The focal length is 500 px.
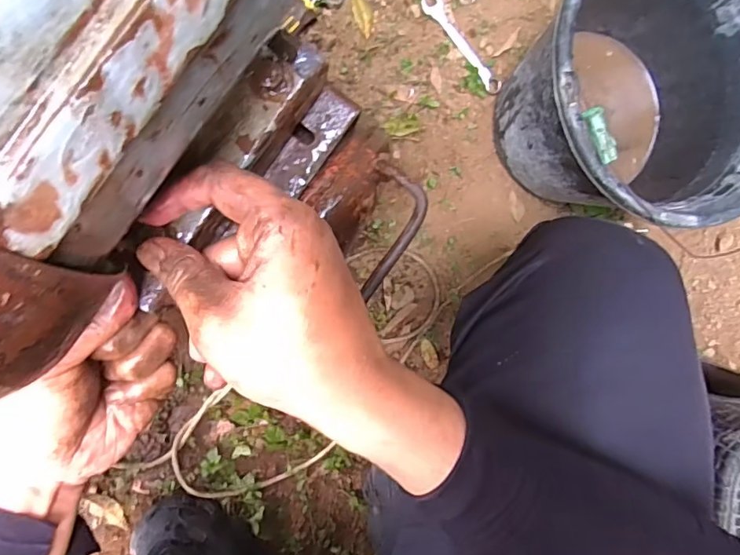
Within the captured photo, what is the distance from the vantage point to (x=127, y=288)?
0.250 m

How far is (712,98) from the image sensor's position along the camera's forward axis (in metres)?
0.561

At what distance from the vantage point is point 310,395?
0.219m

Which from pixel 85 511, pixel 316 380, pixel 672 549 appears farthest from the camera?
pixel 85 511

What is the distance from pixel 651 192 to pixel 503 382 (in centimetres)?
39.3

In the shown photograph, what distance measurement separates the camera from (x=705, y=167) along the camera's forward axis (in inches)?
21.69

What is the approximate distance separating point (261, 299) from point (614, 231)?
0.903 feet

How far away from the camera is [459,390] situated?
15.01 inches

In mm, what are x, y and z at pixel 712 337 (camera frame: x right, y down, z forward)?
(484, 86, 723)

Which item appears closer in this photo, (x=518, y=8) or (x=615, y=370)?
(x=615, y=370)

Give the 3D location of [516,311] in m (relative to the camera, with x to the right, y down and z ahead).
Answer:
(0.106, 0.025, 0.365)

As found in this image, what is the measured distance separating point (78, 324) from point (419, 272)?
50.3cm

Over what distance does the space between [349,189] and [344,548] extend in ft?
1.688

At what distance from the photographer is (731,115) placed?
0.539 metres

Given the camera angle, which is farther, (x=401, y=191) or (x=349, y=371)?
(x=401, y=191)

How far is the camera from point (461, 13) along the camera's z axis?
24.57 inches

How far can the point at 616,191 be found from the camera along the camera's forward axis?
0.446 m

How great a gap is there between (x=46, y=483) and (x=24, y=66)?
0.236 metres

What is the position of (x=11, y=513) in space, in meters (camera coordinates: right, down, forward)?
(-0.190, 0.125, 0.256)

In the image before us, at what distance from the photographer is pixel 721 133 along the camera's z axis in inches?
21.45

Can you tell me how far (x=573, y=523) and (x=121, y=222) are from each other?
25.1 cm

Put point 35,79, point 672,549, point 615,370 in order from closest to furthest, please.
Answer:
point 35,79
point 672,549
point 615,370

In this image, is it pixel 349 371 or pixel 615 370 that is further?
pixel 615 370
